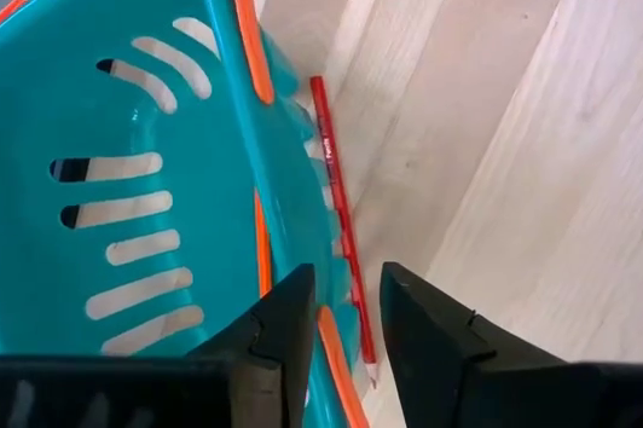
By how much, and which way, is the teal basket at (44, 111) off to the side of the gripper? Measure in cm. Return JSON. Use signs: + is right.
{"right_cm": -15.2}

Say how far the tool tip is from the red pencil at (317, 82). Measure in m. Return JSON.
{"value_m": 0.136}

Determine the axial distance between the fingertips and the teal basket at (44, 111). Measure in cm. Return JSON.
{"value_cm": 11.3}

